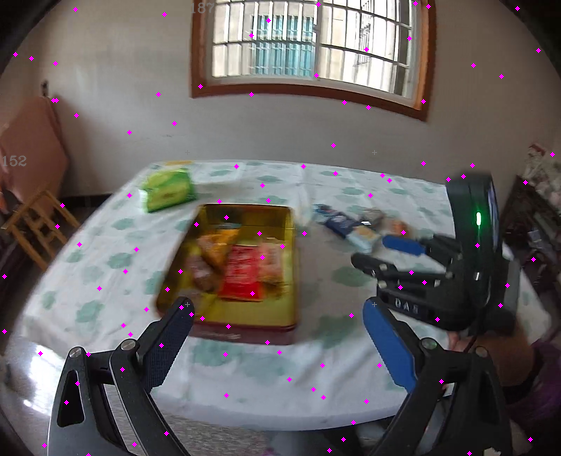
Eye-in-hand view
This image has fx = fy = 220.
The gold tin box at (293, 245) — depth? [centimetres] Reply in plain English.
32.6 cm, roughly.
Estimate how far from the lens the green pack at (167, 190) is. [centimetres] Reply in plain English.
45.1 cm from the camera.
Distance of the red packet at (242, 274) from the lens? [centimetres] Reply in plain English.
Looks like 31.5 cm.
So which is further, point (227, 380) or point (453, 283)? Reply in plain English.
My answer is point (227, 380).
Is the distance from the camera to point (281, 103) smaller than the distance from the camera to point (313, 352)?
no
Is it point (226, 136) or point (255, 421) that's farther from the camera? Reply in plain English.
It would be point (226, 136).
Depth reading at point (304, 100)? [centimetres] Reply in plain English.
I'd say 109.1 cm.
